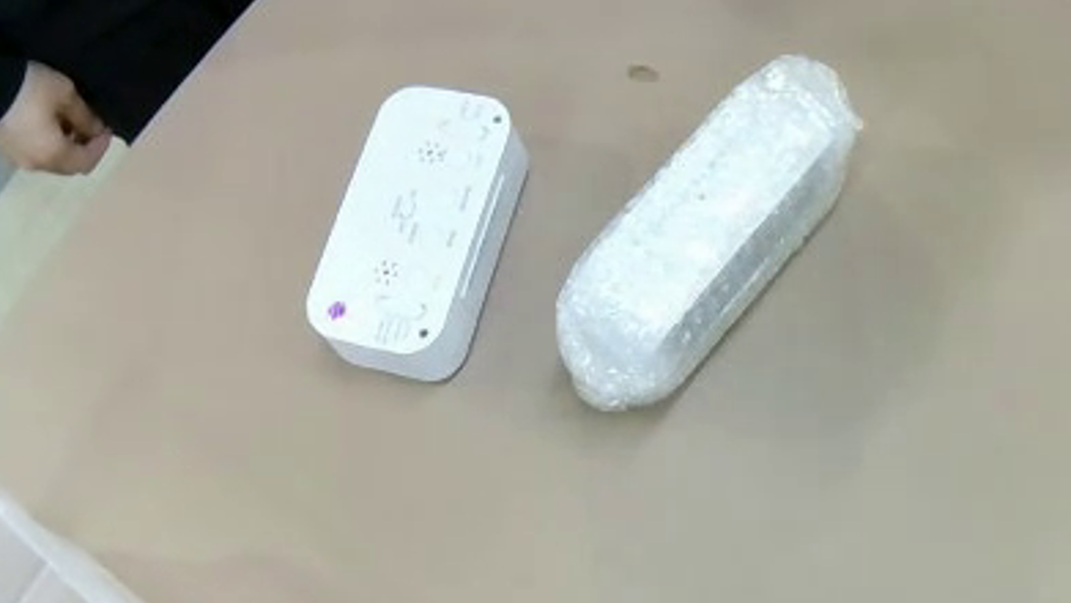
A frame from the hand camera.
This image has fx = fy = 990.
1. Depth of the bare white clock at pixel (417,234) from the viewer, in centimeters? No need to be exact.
45 cm
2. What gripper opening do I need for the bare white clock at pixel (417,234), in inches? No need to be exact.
3 in
